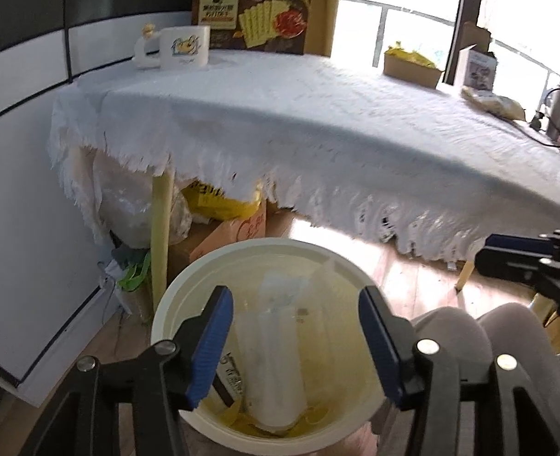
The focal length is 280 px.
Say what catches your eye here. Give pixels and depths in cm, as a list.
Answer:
- bin [170,319]: 25.1 cm
- black-and-white wrapper [227,374]: 26.1 cm

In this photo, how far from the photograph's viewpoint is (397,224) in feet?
0.934

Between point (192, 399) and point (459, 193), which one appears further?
point (459, 193)

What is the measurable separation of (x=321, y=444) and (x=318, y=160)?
0.258 metres

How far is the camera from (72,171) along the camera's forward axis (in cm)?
46.7

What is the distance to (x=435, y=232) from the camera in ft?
0.884

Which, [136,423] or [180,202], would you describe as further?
[180,202]

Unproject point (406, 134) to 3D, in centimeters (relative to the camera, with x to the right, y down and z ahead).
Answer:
(13.3, -9.9, 26.6)

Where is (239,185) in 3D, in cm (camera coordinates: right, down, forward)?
(-4.9, -5.0, 33.2)

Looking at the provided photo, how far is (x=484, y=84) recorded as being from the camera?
520 millimetres

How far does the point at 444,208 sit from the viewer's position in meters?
0.252

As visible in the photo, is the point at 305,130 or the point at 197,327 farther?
the point at 305,130

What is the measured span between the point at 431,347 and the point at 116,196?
67.5 cm

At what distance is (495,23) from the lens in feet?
4.420

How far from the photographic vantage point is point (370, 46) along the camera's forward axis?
1.965 meters

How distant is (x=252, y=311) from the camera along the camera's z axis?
30.9cm

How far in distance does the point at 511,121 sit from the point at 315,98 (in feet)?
1.744

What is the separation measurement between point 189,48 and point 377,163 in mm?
399
